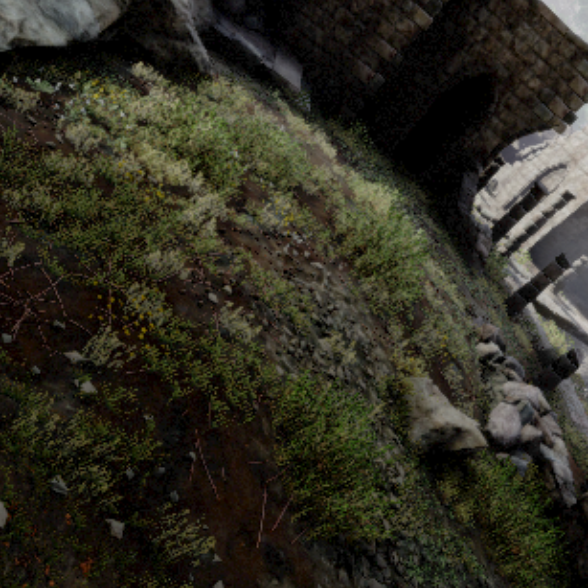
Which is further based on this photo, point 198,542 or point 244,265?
point 244,265

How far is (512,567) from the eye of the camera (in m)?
8.38

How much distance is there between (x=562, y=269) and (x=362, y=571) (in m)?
15.0

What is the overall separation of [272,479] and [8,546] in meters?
2.36

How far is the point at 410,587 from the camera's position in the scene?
21.2 ft

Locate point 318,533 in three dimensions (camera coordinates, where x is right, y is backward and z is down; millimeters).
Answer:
(236, -5237, 2034)

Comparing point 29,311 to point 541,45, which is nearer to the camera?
point 29,311

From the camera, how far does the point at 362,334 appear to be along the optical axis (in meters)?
8.59

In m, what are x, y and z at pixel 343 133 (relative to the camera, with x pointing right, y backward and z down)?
(1.38, -16.00, -4.24)

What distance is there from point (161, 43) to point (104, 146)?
4.68m

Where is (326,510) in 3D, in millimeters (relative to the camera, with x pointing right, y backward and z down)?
(310, -5378, 1891)

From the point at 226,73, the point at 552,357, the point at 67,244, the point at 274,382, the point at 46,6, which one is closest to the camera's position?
the point at 67,244

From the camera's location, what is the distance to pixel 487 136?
19.3m

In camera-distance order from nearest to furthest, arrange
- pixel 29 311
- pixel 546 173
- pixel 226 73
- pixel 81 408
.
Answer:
1. pixel 81 408
2. pixel 29 311
3. pixel 226 73
4. pixel 546 173

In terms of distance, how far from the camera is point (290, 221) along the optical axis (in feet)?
30.7

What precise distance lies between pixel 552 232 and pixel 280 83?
1895 cm

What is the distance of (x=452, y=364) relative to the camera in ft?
35.2

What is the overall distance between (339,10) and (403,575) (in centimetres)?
1439

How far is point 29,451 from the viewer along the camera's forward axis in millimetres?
3653

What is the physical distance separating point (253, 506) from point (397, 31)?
1488 centimetres

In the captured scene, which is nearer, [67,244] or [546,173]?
[67,244]

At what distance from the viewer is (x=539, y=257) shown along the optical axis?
29749 millimetres

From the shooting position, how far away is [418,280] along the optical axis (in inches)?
429
